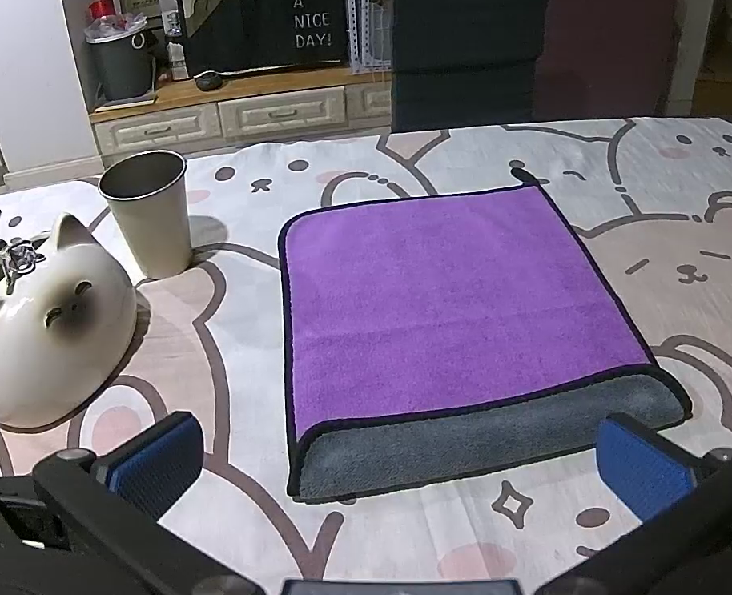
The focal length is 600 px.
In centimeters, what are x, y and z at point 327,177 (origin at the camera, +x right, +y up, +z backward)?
(-4.5, 14.0, -69.0)

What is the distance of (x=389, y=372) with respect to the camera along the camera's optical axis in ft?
1.54

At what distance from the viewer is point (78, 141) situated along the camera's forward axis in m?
2.14

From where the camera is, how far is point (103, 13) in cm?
199.7

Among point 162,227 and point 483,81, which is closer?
point 162,227

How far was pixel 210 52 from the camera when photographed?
2.11m

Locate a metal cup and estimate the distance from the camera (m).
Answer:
(147, 211), 0.506 m

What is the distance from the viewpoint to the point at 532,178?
2.207ft

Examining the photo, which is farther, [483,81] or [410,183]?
[483,81]

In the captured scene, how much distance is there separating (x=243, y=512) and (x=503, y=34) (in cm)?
125.3

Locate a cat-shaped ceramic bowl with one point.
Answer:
(43, 327)

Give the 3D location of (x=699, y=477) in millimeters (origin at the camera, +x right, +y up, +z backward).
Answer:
(60, -34, -94)

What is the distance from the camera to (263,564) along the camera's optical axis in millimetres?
356

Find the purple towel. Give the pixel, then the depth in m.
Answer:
(450, 287), 0.539 m

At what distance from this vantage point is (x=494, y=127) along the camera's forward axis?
76.8 cm

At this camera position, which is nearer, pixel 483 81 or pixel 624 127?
pixel 624 127

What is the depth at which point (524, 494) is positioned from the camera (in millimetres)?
387

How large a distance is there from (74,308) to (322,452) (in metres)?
0.22

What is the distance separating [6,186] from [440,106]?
1.89 meters

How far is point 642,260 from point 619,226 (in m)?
0.06
